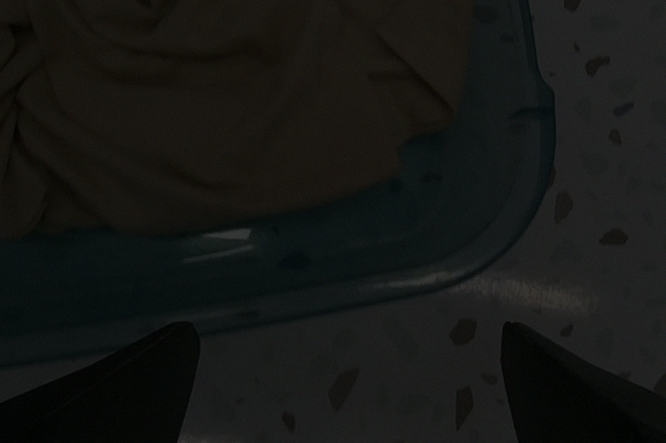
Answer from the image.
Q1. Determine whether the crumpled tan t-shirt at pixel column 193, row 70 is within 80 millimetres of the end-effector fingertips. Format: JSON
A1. {"estimate": false}

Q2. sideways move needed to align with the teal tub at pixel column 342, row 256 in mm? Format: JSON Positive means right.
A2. {"right_mm": -11}

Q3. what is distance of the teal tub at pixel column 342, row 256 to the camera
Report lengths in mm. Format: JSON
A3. {"estimate_mm": 310}

